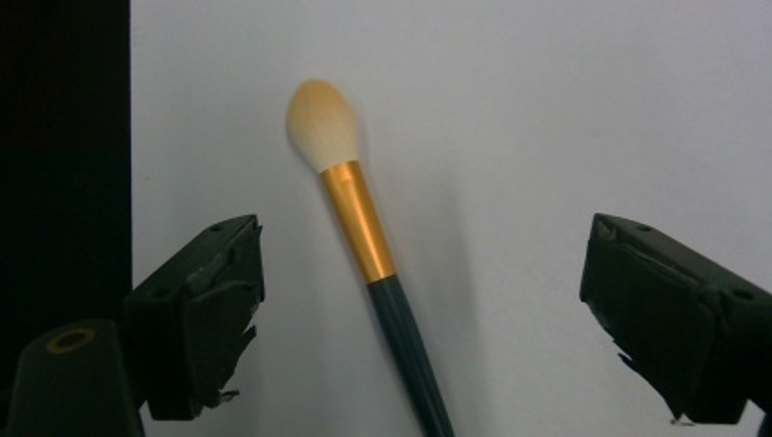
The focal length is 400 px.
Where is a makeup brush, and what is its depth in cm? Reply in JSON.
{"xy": [319, 115], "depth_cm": 15.7}
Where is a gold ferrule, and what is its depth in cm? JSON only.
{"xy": [341, 177], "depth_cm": 15.3}
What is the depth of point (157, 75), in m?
0.17
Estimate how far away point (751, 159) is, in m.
0.17
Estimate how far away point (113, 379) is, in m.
0.05
